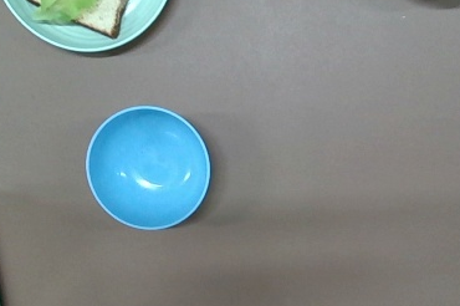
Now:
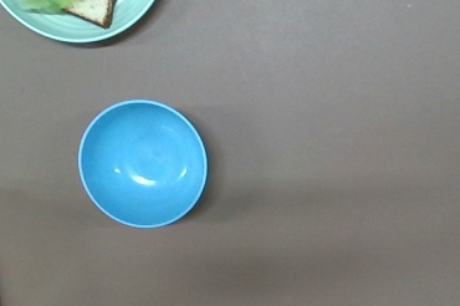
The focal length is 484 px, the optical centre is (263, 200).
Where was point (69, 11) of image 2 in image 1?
[78, 22]
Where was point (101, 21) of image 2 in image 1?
[109, 32]
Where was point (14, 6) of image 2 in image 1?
[26, 17]
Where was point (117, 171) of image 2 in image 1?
[123, 175]
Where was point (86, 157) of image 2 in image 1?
[93, 161]
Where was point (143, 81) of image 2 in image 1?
[149, 89]
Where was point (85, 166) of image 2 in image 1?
[92, 170]
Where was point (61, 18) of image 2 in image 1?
[71, 28]
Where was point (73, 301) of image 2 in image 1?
[79, 303]
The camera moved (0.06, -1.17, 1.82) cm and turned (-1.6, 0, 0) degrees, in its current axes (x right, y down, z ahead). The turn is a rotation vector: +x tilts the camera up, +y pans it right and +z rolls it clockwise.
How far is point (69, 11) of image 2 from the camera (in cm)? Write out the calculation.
Same point in image 1: (78, 22)
Lens distortion: small
Without the rotation = (78, 22) rotated by (1.6, 0, 0) degrees = (76, 6)
Disparity in x = 76 - 69 = 7 px, too small to triangulate
Depth ≈ 50.6 cm
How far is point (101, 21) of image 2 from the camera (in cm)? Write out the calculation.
Same point in image 1: (109, 32)
Lens distortion: small
Without the rotation = (109, 32) rotated by (1.6, 0, 0) degrees = (107, 17)
Disparity in x = 107 - 101 = 6 px, too small to triangulate
Depth ≈ 50.5 cm
